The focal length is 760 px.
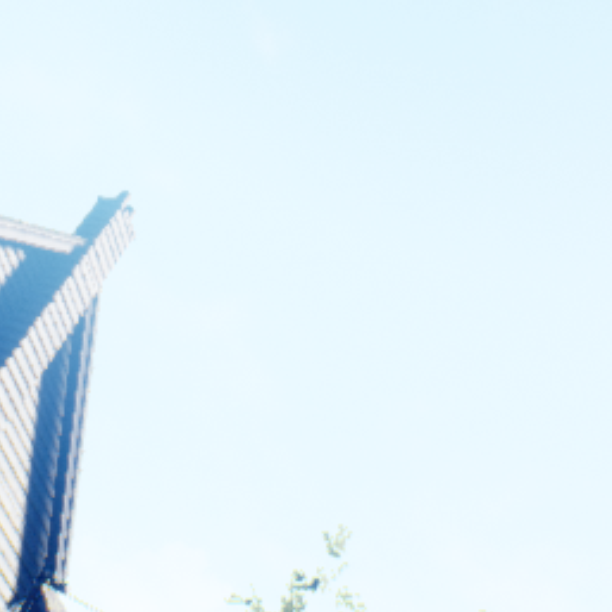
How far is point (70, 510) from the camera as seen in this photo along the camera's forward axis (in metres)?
16.3

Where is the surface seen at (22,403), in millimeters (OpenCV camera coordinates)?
(-5506, 1910, 14595)

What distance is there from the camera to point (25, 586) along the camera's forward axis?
52.8 ft

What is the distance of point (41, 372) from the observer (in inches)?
590

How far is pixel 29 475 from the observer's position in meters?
15.4

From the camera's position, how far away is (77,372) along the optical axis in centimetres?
1562

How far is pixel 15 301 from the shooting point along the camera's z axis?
44.7 feet

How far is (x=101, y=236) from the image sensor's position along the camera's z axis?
49.0 feet

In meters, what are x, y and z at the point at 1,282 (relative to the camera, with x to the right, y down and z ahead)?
(-5.48, -0.34, 13.10)

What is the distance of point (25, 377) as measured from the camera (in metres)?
13.5

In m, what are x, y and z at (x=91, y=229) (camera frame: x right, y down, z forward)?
(-4.36, -1.47, 14.98)

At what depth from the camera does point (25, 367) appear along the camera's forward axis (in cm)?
1341
